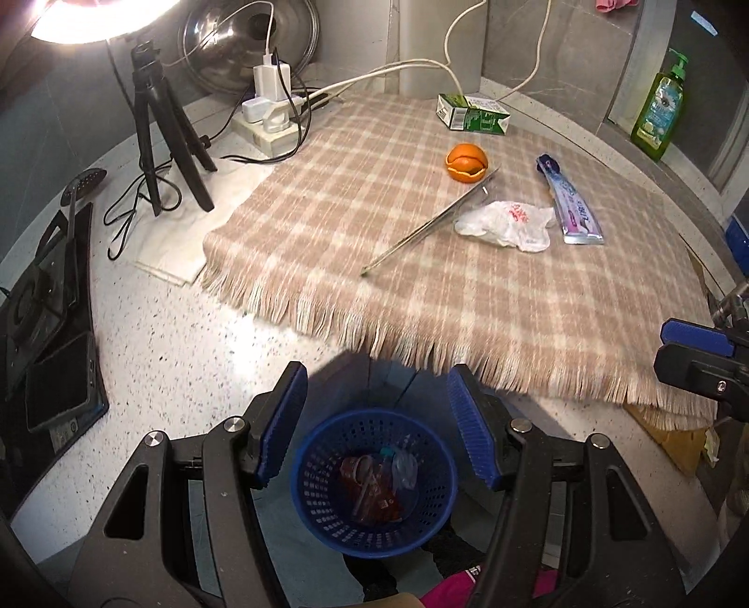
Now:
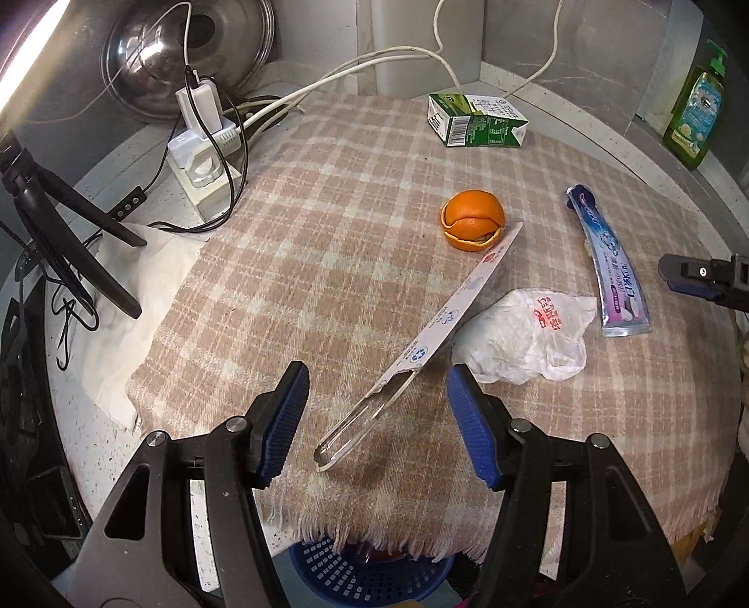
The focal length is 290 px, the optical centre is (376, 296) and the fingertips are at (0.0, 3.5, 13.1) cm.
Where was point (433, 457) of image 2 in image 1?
[447, 281]
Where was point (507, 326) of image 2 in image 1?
[490, 215]
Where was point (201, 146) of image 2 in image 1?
[277, 105]
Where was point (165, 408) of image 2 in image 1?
[241, 248]
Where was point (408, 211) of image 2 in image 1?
[423, 159]
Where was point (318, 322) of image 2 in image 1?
[365, 205]
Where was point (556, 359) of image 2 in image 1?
[528, 240]
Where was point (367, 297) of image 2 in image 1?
[398, 196]
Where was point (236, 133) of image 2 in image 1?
[303, 101]
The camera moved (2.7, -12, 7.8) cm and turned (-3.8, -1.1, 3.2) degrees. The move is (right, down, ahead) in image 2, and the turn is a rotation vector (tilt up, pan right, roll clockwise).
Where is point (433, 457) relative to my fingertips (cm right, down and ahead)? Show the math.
Match in image 1: (447, 281)
Lens distortion: too large to triangulate
Depth by eye ≈ 14.2 cm
Right of the camera ≈ 3.2 cm
Down from the camera ≈ 9.0 cm
Offset = (right, down, depth) − fingertips = (3.2, 9.0, 14.2) − (0.0, 3.5, 13.1) = (3.2, 5.5, 1.1) cm
Is that point where the fingertips would close? no
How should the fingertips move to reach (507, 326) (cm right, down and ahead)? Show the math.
Match in image 1: (490, 215)
Lens distortion: too large to triangulate
Depth by eye ≈ 17.1 cm
Right of the camera ≈ 8.4 cm
Down from the camera ≈ 1.9 cm
Offset = (right, down, depth) − fingertips = (8.4, 1.9, 17.1) − (0.0, 3.5, 13.1) = (8.4, -1.6, 4.0) cm
Is that point where the fingertips would close? no
